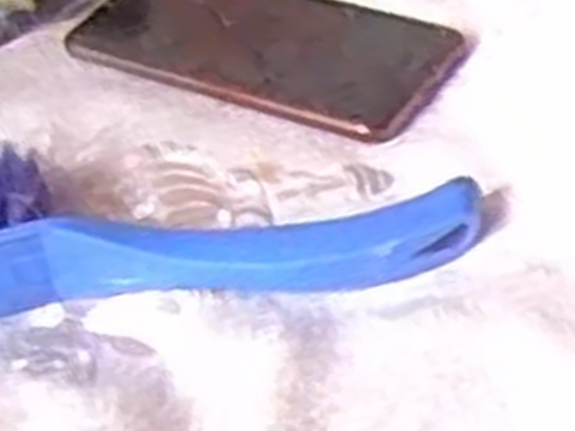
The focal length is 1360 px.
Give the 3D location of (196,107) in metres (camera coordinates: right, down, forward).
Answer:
(-0.038, -0.045, 0.570)

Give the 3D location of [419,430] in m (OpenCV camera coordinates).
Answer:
(0.039, 0.064, 0.405)

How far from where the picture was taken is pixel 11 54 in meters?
0.619

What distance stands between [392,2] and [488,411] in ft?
0.847

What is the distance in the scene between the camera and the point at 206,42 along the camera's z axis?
0.601m

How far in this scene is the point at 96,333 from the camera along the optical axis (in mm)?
469

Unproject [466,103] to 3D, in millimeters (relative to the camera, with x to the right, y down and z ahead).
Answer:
(72, -45, 544)

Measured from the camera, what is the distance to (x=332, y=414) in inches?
16.40

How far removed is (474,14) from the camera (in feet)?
1.948

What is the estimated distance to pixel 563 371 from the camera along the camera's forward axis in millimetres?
417

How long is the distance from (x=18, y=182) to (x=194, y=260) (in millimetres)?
76

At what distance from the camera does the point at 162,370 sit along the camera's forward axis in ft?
1.466

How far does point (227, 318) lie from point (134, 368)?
0.119ft

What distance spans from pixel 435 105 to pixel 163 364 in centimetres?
16.8

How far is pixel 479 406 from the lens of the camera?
41.1 cm

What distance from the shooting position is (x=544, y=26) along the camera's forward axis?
0.569 meters
